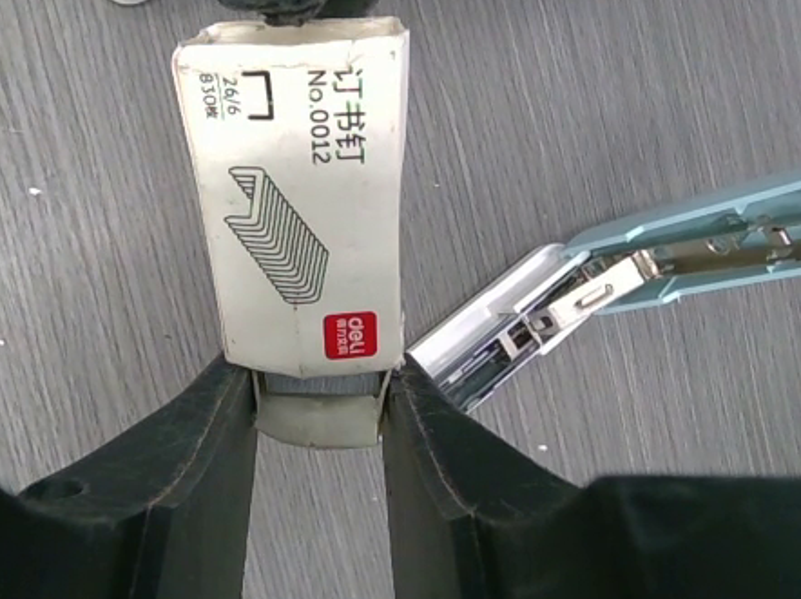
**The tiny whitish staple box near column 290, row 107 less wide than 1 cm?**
No.

